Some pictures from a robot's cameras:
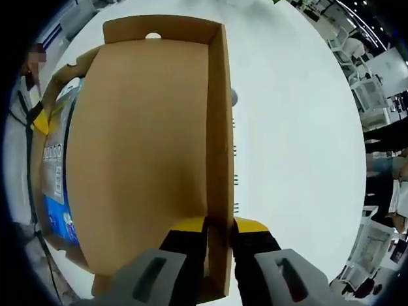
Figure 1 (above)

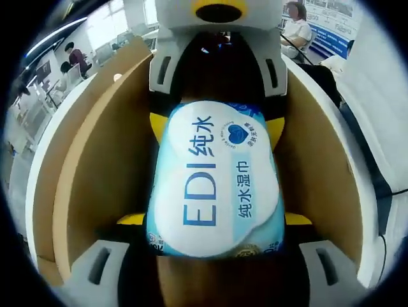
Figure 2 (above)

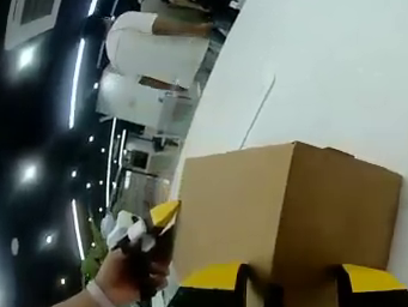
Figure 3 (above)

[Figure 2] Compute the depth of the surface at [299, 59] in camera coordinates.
40.2 inches
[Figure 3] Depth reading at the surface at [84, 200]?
218.6 inches
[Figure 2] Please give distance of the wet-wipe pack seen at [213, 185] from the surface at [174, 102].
3.3 inches
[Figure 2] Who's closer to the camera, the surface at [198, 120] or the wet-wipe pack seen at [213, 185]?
The wet-wipe pack seen at [213, 185]
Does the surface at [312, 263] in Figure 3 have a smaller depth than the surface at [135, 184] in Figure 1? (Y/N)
Y
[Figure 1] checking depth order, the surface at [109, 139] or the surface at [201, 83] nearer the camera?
The surface at [109, 139]
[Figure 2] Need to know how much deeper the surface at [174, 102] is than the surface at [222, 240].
2.1 inches
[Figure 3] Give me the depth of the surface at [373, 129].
6.1 inches
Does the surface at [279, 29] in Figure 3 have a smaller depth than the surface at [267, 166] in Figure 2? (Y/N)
N
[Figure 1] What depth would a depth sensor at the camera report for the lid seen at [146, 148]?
5.2 inches
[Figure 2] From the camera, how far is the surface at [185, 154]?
3.2 inches
